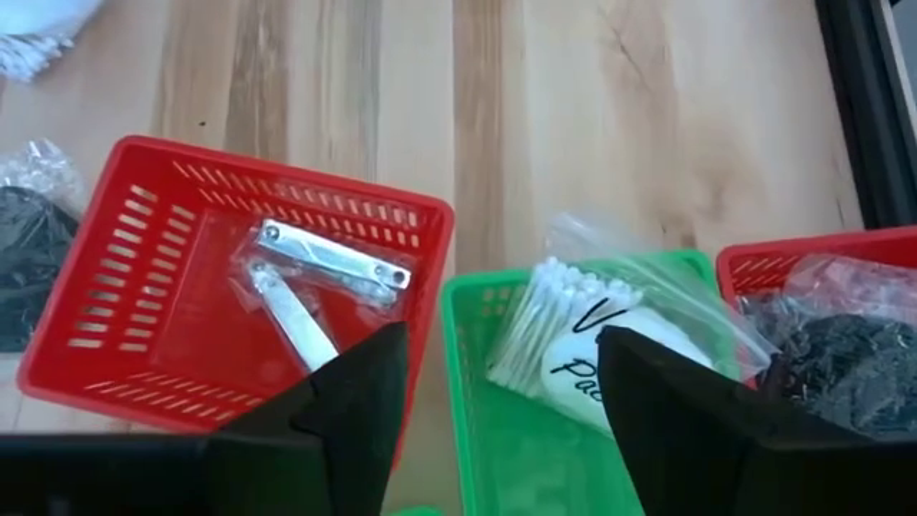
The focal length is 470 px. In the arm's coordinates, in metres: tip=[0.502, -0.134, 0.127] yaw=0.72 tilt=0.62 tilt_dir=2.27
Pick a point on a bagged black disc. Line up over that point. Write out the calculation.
Bagged black disc: at (838, 351)
Where the gripper would land: (476, 364)
Offset right in the image: about 0.154 m
Offset up in the image: about 0.004 m
Image right, in the arm's axes = (cos(yaw), sin(yaw)) = (cos(0.72), sin(0.72)) = (0.752, 0.659)
Image up, in the arm's axes = (-sin(yaw), cos(yaw)) = (-0.659, 0.752)
Move = offset right * image right + offset up * image up = 0.154 * (0.752, 0.659) + 0.004 * (-0.659, 0.752) = (0.113, 0.104) m
Target = tip + move = (0.502, -0.134) + (0.113, 0.104) = (0.615, -0.030) m
Length of the move = sqrt(0.113^2 + 0.104^2) = 0.154 m
Lined up already (within 0.02 m)? 0.154 >= 0.02, so no
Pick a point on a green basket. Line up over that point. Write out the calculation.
Green basket: at (480, 323)
Where the gripper would land: (476, 364)
Offset right in the image: about 0.001 m
Offset up in the image: about 0.018 m
Image right, in the arm's axes = (cos(yaw), sin(yaw)) = (cos(0.72), sin(0.72)) = (0.752, 0.659)
Image up, in the arm's axes = (-sin(yaw), cos(yaw)) = (-0.659, 0.752)
Move = offset right * image right + offset up * image up = 0.001 * (0.752, 0.659) + 0.018 * (-0.659, 0.752) = (-0.011, 0.014) m
Target = tip + move = (0.502, -0.134) + (-0.011, 0.014) = (0.491, -0.120) m
Length of the move = sqrt((-0.011)^2 + 0.014^2) = 0.018 m
Lined up already (within 0.02 m)? 0.018 < 0.02, so yes
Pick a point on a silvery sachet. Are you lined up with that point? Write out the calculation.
Silvery sachet: at (323, 258)
Where the gripper would land: (476, 364)
Offset right in the image: about -0.078 m
Offset up in the image: about 0.052 m
Image right, in the arm's axes = (cos(yaw), sin(yaw)) = (cos(0.72), sin(0.72)) = (0.752, 0.659)
Image up, in the arm's axes = (-sin(yaw), cos(yaw)) = (-0.659, 0.752)
Move = offset right * image right + offset up * image up = -0.078 * (0.752, 0.659) + 0.052 * (-0.659, 0.752) = (-0.093, -0.012) m
Target = tip + move = (0.502, -0.134) + (-0.093, -0.012) = (0.409, -0.146) m
Length of the move = sqrt((-0.093)^2 + (-0.012)^2) = 0.094 m
Lined up (within 0.02 m)? 0.094 >= 0.02, so no
